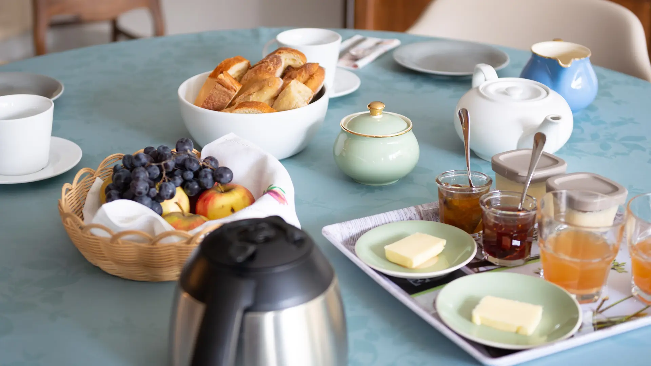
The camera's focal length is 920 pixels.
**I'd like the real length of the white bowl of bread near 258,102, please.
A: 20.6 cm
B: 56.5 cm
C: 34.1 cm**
A

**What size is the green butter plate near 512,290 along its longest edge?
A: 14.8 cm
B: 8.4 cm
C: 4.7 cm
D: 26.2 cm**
A

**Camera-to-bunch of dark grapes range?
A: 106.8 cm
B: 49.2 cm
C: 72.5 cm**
A

